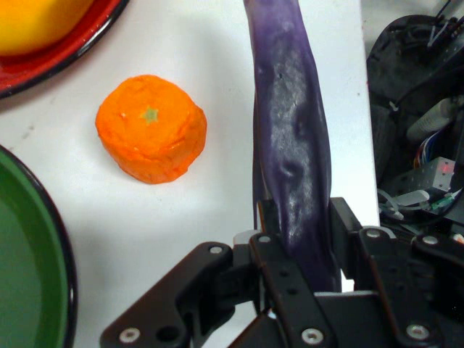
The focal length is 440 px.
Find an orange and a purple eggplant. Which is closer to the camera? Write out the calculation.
Orange: at (152, 127), depth: about 23.6 cm
Purple eggplant: at (290, 138), depth: about 19.5 cm
Depths: 19.5 < 23.6
Answer: purple eggplant
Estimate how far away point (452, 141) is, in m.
0.605
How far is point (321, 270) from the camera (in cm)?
18.6
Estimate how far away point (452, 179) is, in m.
0.567
